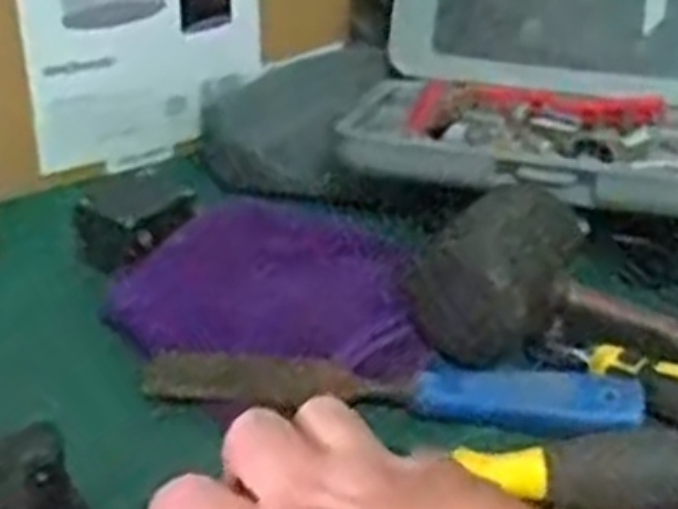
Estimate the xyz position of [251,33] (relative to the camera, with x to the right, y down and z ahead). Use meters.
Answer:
(-0.054, -0.139, 0.785)

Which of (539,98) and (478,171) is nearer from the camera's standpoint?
(478,171)

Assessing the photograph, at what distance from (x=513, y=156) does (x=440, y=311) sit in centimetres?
11.0

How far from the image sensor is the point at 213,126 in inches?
30.04

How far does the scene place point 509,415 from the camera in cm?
55.5

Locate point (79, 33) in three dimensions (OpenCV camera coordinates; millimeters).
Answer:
(-149, -126, 725)

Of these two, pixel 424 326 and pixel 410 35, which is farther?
pixel 410 35

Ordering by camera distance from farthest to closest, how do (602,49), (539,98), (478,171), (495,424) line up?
(602,49) > (539,98) > (478,171) > (495,424)

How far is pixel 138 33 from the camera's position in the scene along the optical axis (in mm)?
743

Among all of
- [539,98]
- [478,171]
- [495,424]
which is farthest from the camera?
[539,98]

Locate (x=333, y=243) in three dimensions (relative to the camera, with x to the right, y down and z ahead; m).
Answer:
(-0.002, -0.006, 0.650)

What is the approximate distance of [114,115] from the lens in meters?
0.754

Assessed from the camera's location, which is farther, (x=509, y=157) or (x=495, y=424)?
(x=509, y=157)

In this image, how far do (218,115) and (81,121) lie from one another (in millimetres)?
82

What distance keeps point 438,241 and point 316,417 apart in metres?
0.291

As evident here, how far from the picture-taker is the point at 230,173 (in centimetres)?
76.0

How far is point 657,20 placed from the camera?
857mm

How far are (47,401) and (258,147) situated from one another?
23.9 centimetres

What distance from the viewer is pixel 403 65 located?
0.791 m

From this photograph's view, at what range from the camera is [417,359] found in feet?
1.964

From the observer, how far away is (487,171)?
65.2 cm

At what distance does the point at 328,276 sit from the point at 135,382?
11.4 centimetres

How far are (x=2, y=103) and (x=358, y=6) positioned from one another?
0.286 meters
